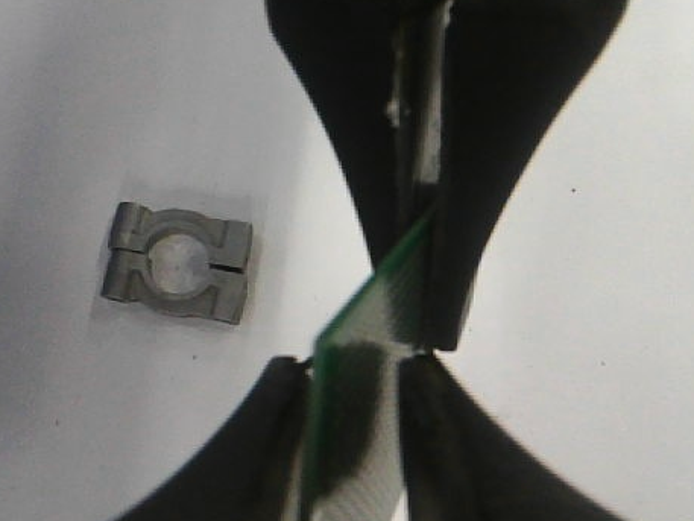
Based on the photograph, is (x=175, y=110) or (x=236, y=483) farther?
(x=175, y=110)

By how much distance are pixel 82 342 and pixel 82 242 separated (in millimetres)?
39

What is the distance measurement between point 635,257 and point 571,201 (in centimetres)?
3.5

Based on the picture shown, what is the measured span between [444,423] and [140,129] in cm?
24.2

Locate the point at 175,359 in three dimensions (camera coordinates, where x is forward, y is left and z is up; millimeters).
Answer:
(285, 65, -37)

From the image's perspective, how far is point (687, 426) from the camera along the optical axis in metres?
0.30

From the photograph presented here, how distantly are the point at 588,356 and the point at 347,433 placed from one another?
218mm

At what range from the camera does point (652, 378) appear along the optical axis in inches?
11.81

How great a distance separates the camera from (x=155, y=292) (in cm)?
27.9

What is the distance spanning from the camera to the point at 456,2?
0.10 meters

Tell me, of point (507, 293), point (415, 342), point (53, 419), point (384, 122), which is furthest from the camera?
point (507, 293)

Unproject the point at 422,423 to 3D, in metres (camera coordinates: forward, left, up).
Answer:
(0.099, -0.010, -0.021)

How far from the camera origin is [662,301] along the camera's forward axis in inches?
12.11

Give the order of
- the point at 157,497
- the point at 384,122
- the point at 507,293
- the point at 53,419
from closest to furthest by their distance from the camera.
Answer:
the point at 157,497 < the point at 384,122 < the point at 53,419 < the point at 507,293

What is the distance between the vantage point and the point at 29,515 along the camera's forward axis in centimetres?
26.9

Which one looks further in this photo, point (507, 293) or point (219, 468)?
point (507, 293)

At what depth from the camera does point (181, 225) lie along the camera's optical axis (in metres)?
0.29

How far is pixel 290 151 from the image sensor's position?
308 millimetres

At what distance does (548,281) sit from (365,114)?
208mm

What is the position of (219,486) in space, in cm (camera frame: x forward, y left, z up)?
(8.1, 1.4, -2.4)

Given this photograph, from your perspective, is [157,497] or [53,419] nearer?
[157,497]

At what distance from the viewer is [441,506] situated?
8.7 centimetres

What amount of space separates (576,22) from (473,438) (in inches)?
2.16
